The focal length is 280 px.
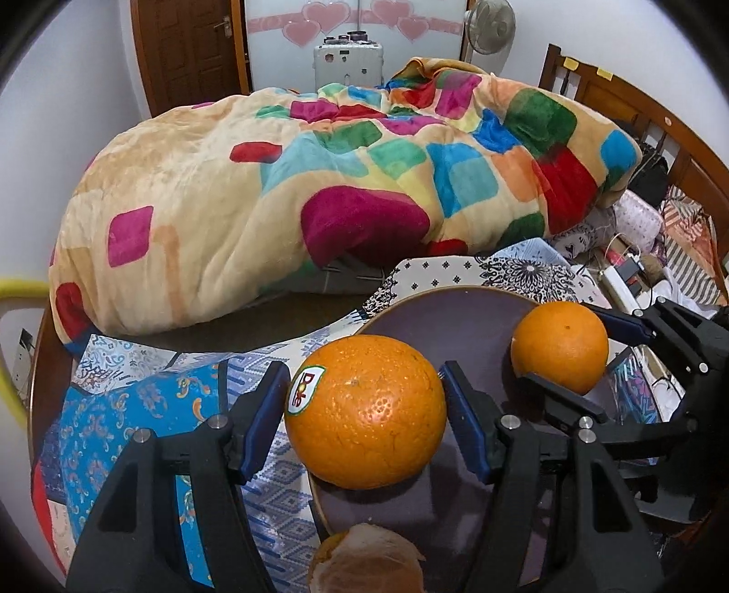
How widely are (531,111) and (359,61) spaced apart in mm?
1115

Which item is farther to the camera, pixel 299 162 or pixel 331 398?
pixel 299 162

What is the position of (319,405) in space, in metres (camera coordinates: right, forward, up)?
(-0.015, 0.089, -0.038)

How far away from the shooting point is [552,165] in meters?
0.41

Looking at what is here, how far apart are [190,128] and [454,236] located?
1.962 ft

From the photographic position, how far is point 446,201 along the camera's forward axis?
380mm

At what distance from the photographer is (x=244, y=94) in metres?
1.29

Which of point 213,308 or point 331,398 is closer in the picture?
point 331,398

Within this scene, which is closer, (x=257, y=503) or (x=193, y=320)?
(x=257, y=503)

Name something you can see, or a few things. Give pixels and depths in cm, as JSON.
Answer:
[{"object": "stickered orange", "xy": [365, 411], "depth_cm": 8.6}]

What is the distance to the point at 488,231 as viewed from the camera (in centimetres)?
37.7

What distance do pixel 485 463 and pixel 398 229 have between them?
0.27 m

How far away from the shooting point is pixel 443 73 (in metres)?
0.59

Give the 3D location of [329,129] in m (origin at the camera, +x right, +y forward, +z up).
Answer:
(-0.071, 0.486, 0.326)

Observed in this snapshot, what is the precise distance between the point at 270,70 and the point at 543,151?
1646mm

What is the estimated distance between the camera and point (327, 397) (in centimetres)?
9.0

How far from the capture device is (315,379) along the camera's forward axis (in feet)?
0.32

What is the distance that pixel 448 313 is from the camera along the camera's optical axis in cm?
17.5
